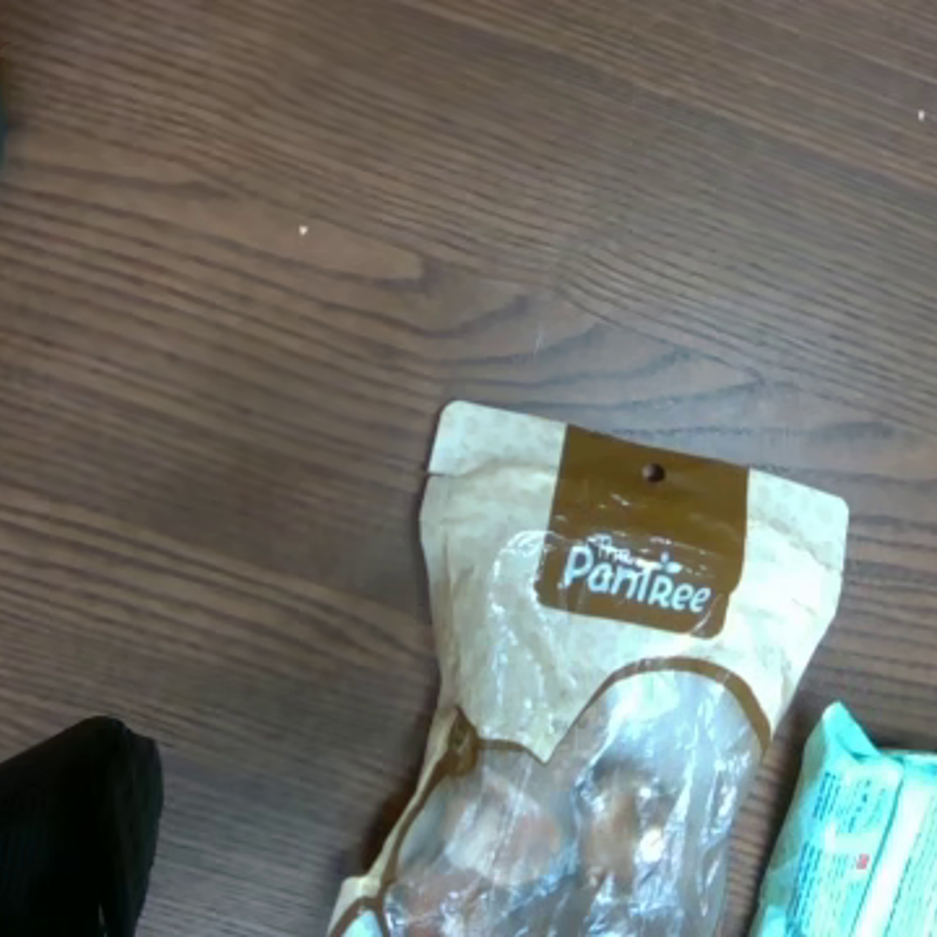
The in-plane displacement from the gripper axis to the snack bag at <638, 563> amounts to 0.030 m to the right and 0.081 m down.
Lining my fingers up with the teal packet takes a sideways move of 0.110 m to the right.
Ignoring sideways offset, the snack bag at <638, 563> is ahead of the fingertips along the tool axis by 0.171 m.
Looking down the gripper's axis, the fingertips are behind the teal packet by 0.127 m.
